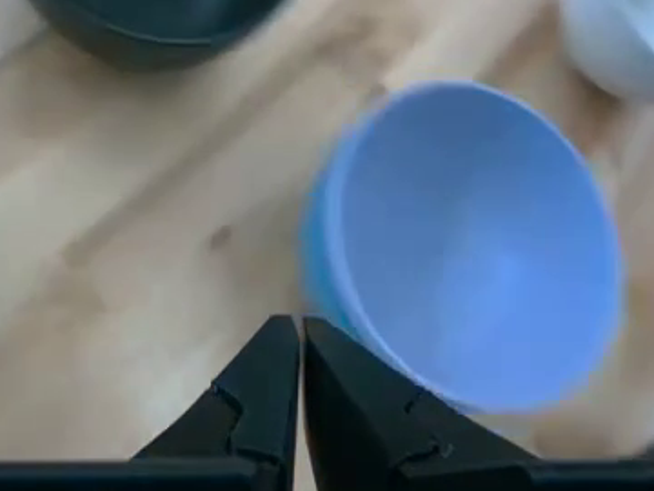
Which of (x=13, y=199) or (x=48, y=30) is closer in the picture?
(x=13, y=199)

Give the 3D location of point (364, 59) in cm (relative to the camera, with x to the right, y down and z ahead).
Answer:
(2.2, -12.0, 38.4)

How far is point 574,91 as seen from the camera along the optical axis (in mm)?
466

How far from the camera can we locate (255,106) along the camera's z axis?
338 mm

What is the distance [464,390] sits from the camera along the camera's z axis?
0.29m

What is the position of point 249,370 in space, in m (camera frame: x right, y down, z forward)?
(-0.011, 0.017, 0.079)

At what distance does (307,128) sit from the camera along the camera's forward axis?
0.35 meters

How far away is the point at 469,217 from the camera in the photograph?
0.34m

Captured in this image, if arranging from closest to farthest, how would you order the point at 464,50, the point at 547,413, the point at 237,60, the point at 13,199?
the point at 13,199 < the point at 237,60 < the point at 547,413 < the point at 464,50

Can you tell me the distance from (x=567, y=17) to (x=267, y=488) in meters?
0.47

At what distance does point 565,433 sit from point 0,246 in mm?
341

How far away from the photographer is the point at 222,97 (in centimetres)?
33.0

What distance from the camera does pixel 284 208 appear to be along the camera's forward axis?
1.085 feet

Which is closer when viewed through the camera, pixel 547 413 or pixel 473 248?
pixel 473 248

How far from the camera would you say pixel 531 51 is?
45.6 centimetres

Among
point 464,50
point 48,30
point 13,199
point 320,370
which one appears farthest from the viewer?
point 464,50

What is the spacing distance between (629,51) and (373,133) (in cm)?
22.2

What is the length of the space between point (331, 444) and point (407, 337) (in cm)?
23.9

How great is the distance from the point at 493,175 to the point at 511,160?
12 mm

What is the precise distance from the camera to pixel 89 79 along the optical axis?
29.7cm

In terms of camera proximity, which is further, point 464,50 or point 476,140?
point 464,50

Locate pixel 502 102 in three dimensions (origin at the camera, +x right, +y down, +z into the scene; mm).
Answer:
(85, -71, 304)

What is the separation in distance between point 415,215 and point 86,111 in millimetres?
185
